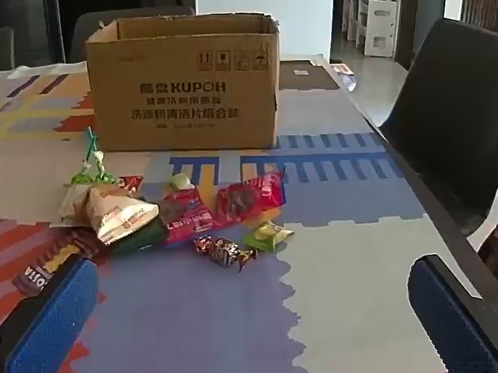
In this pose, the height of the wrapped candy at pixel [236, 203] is 3 centimetres.
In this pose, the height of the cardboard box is 15 centimetres.
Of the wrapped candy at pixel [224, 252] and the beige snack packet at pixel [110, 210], the beige snack packet is taller.
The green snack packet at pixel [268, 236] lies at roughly 32 centimetres from the camera.
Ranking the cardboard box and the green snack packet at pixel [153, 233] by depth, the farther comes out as the cardboard box.
